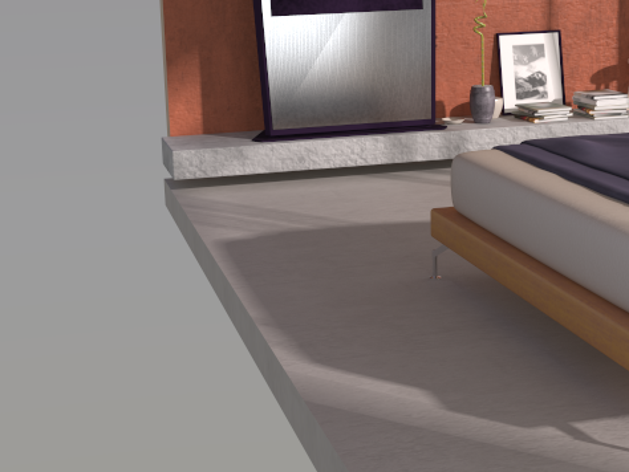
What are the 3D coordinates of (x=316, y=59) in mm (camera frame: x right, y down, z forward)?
(12, -1085, 7160)

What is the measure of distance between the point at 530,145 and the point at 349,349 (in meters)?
1.30

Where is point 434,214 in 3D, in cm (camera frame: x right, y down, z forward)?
(51, -9, 501)

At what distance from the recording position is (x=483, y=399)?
12.3 ft

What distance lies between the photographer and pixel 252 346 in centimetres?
469

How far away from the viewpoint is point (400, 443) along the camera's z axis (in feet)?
11.3

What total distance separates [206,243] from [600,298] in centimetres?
258

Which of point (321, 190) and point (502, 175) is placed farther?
point (321, 190)

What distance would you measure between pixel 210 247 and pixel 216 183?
5.32 ft

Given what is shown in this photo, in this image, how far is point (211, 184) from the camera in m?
7.31

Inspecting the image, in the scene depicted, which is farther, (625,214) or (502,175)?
(502,175)

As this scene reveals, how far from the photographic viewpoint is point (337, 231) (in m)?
6.01

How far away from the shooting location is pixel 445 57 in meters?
7.83

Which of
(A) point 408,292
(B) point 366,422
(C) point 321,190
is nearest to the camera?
(B) point 366,422

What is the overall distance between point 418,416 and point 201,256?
102 inches

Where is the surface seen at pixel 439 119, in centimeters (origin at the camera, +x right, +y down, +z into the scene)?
(84, -78, 783)

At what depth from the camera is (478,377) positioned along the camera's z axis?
396cm

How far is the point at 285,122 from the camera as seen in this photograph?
283 inches

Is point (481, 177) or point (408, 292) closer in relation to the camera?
point (481, 177)

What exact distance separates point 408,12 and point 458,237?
286 centimetres

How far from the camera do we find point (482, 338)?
14.2ft

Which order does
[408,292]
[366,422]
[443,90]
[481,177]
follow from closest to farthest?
[366,422] < [481,177] < [408,292] < [443,90]

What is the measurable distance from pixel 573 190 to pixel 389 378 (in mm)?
914
